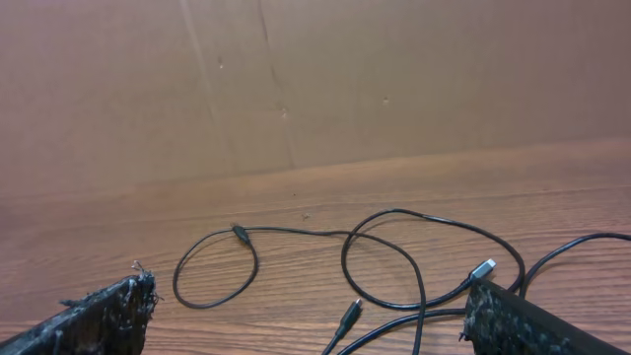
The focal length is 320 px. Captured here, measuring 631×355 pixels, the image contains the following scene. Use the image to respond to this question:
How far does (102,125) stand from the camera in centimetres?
69.3

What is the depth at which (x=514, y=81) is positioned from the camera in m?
0.528

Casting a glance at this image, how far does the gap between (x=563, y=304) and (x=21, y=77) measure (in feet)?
3.233

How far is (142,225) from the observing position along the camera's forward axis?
55.9cm

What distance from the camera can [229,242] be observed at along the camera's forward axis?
46.2 cm

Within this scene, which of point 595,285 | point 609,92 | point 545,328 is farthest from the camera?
point 609,92

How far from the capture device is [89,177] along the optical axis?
755 millimetres

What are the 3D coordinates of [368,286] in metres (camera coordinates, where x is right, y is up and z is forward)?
(0.059, -0.117, 0.337)

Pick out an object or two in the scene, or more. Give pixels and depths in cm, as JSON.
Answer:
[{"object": "brown cardboard wall", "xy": [315, 80], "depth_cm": 58.2}]

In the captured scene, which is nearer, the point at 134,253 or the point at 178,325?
the point at 178,325

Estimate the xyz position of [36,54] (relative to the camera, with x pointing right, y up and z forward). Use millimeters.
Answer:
(-566, 249, 650)

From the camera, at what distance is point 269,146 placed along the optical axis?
0.649 meters

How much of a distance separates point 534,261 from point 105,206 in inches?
29.30

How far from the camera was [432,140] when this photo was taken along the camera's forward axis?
591 millimetres

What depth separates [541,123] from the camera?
0.547m

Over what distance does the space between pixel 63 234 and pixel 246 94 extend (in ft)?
1.404

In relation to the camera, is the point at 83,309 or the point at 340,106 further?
the point at 340,106

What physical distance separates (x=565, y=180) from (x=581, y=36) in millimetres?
234
